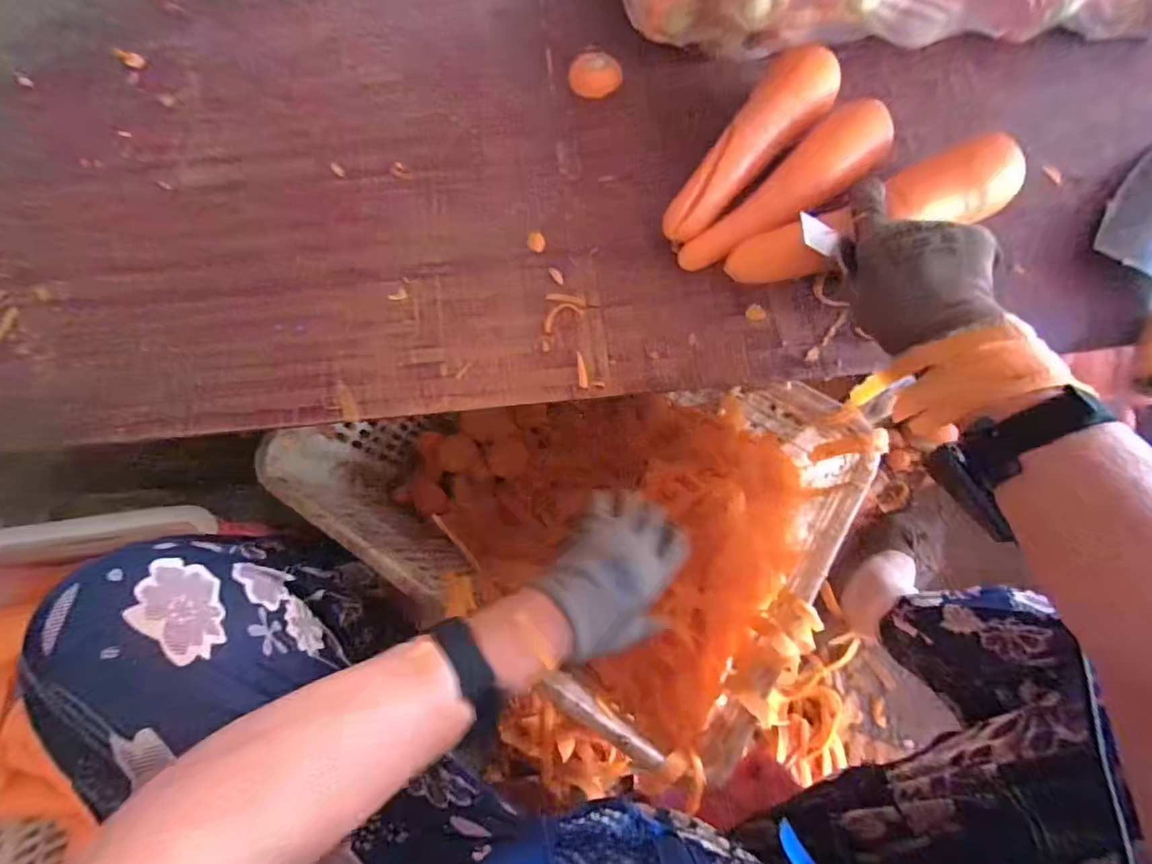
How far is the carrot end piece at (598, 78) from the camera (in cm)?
50.1
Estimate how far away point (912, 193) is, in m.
0.39
